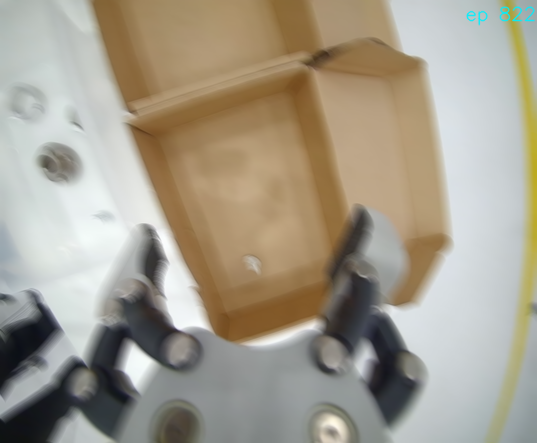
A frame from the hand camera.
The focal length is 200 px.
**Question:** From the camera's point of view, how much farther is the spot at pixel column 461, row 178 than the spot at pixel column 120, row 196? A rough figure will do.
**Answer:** 7 inches

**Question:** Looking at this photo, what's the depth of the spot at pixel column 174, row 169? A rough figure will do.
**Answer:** 12 inches

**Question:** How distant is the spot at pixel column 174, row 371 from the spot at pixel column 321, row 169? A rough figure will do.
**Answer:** 10 inches

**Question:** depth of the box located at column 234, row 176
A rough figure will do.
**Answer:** 12 inches

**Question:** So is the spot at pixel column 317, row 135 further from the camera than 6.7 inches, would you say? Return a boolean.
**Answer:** True

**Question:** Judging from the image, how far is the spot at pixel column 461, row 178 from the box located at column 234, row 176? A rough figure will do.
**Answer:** 23 inches

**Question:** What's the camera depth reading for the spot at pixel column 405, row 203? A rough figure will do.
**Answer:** 14 inches

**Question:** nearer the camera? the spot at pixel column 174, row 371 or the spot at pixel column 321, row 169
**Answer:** The spot at pixel column 174, row 371

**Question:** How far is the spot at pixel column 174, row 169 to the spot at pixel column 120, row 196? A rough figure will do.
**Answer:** 4 inches

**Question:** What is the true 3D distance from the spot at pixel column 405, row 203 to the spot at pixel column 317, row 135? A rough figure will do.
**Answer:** 9 inches

